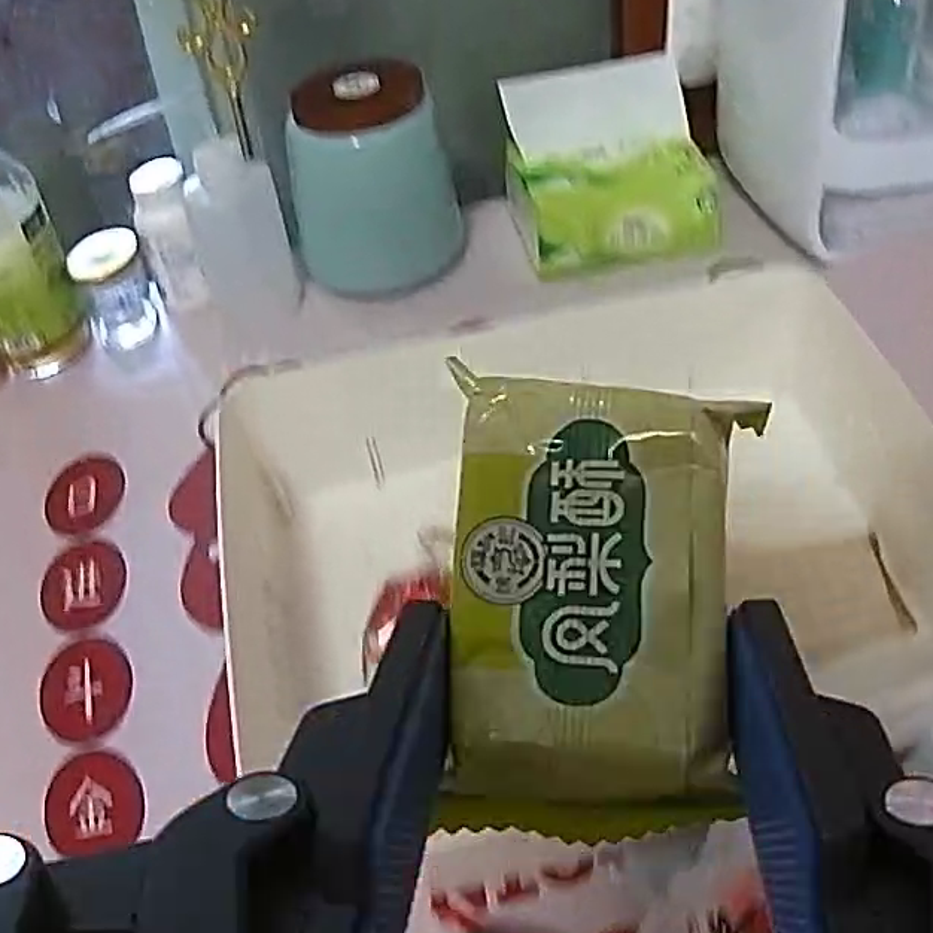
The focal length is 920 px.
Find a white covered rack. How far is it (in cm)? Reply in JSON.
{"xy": [896, 45], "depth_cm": 51.7}
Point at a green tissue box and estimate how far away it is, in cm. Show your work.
Location: (613, 194)
Edges: (508, 186), (701, 151)
Span in the image = sqrt((701 - 508)**2 + (186 - 151)**2) = 196 px
Actual span ~ 13.3 cm
Distance = focal length * actual span / span in the image = 920 * 13.3 / 196 = 62.4 cm
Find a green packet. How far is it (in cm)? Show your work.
Location: (590, 596)
Edges: (562, 805), (608, 384)
Span in the image = sqrt((608 - 562)**2 + (805 - 384)**2) = 424 px
Actual span ~ 5.6 cm
Distance = focal length * actual span / span in the image = 920 * 5.6 / 424 = 12.2 cm
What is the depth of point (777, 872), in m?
0.09
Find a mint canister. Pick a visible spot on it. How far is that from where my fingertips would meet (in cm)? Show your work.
Where the fingertips would meet: pixel (573, 636), depth ~ 13.1 cm
Mint canister: pixel (374, 187), depth ~ 54.9 cm
Forward = object depth - fingertip depth = 54.9 - 13.1 = 41.8 cm
Right of the fingertips ~ -12.4 cm
Down from the fingertips ~ -16.5 cm
Distance = sqrt(forward**2 + right**2 + down**2) = sqrt(41.8**2 + (-12.4)**2 + (-16.5)**2) = 46.6 cm
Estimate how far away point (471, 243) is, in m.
0.65
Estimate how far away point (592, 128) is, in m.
0.60
